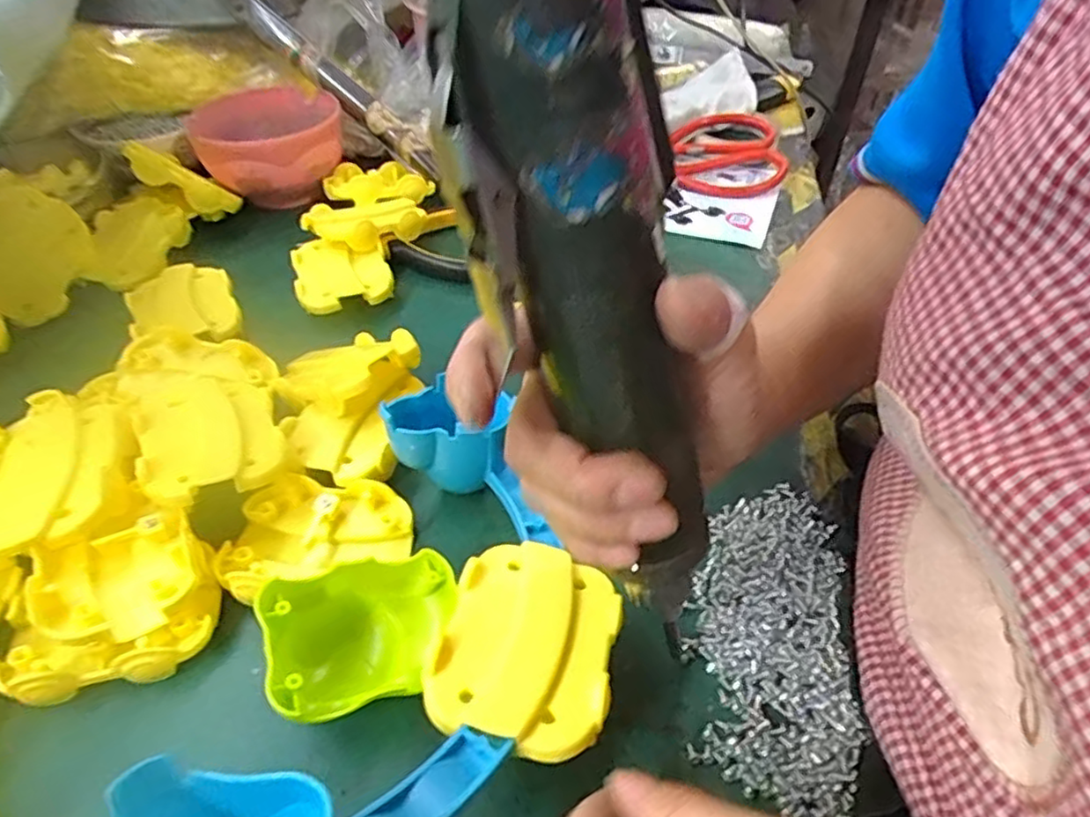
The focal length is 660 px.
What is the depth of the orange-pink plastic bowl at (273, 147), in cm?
55.2
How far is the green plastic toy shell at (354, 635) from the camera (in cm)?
27.1
